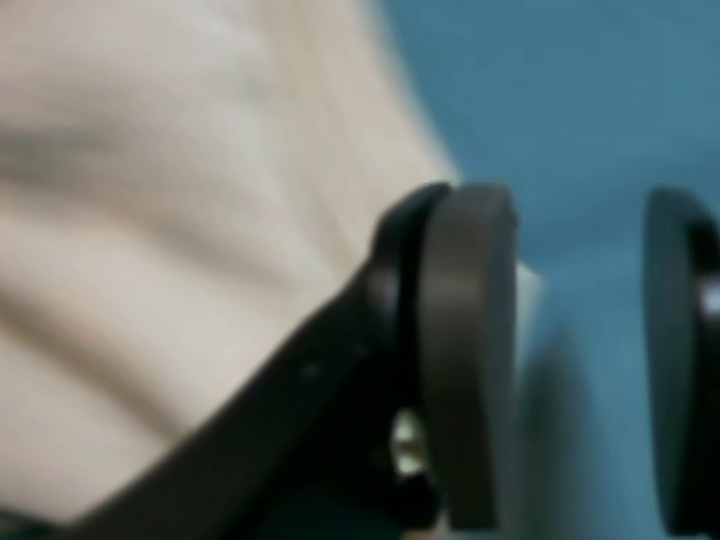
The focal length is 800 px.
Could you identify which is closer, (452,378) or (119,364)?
(452,378)

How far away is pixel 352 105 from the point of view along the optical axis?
0.160 metres

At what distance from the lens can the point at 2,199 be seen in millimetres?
180

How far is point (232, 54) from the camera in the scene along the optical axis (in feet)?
0.548

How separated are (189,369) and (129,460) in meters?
0.023

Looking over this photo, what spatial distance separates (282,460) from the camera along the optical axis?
73mm

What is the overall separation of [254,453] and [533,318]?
88 mm

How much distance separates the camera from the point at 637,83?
0.145m

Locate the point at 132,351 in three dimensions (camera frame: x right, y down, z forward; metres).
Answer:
(-0.043, 0.016, 0.174)

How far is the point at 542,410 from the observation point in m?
0.151

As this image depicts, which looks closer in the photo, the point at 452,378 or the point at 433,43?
the point at 452,378

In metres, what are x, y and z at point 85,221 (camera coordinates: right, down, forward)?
(-0.051, -0.009, 0.175)

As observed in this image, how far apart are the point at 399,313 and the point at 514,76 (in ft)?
0.263

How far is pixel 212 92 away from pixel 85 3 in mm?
30

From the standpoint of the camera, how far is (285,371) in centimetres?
8.6

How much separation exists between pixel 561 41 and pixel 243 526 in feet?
0.377

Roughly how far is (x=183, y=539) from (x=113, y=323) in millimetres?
115

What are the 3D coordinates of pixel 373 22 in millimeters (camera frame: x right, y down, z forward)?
(3, -48, 161)

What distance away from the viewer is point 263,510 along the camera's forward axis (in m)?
0.068

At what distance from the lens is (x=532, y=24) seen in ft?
0.498

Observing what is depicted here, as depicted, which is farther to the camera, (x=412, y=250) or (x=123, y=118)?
(x=123, y=118)
